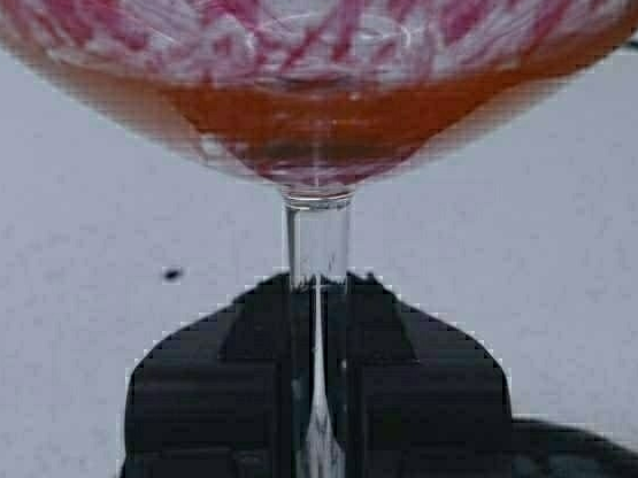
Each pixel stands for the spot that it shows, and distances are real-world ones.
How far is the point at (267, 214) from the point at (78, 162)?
12.1 cm
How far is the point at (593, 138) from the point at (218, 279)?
28.4 cm
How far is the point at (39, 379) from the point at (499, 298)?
19.9 cm
